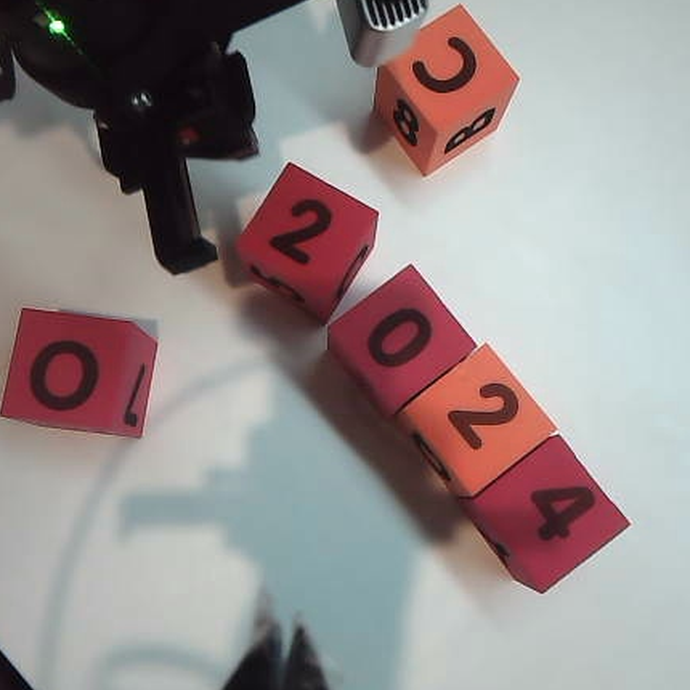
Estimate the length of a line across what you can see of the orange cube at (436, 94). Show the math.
Physical span ≈ 6.5 cm
Edge pixels: (392, 128), (496, 50)
Apparent span = √((496 - 392)² + (128 - 50)²) = 130 px
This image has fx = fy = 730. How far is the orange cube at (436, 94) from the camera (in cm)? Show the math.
Distance = focal length · physical span / apparent span = 730 · 6.5 / 130 = 36.5 cm
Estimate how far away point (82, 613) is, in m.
0.358
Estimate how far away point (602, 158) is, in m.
0.410
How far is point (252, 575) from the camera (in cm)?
36.4
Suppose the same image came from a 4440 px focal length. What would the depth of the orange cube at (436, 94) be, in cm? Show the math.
Distance = focal length · physical span / apparent span = 4440 · 6.5 / 130 = 222.0 cm
